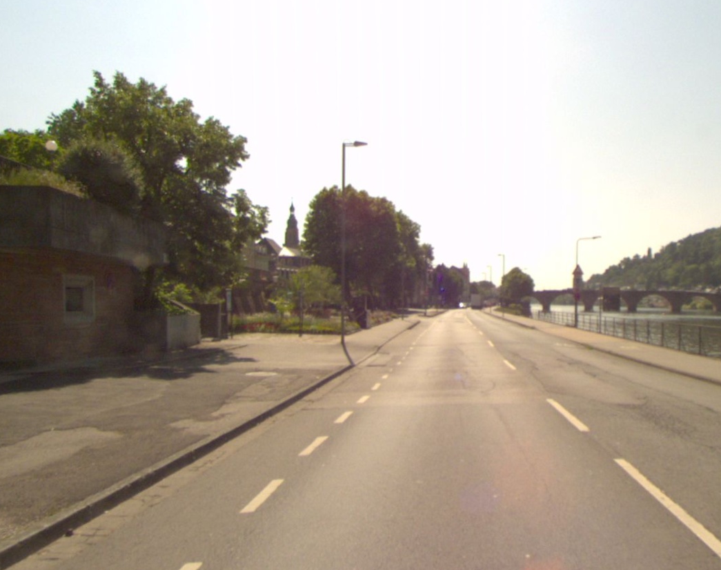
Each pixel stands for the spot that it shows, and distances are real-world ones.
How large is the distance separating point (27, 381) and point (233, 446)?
23.8ft

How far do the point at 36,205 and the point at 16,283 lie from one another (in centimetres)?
243

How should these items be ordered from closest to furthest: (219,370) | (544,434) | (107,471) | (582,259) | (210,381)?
(107,471)
(544,434)
(210,381)
(219,370)
(582,259)

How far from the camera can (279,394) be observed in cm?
1279

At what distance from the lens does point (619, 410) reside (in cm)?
1010

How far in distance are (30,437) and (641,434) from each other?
795 centimetres

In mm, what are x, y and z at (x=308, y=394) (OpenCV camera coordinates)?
(-931, 2220, 12792)

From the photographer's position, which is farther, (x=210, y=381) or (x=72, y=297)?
(x=72, y=297)

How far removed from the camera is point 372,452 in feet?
24.8

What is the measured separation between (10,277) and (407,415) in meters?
9.67

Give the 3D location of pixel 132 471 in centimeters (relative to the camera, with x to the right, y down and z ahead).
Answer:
(-231, 198, 692)

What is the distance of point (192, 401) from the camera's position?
11.6 m

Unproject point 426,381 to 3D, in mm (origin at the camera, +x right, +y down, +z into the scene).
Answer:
(1657, 2315, 14699)

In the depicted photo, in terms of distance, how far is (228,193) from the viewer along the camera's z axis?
21083 mm

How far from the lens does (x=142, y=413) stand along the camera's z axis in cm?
1060

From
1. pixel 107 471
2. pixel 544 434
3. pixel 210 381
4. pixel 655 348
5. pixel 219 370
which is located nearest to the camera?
pixel 107 471

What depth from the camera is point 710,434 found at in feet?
26.0

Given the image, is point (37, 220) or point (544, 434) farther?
point (37, 220)

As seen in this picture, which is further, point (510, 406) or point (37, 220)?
point (37, 220)

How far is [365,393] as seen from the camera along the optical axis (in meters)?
13.2

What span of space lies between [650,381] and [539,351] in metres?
9.01

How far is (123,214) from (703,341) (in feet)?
61.0

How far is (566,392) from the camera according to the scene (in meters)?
12.3
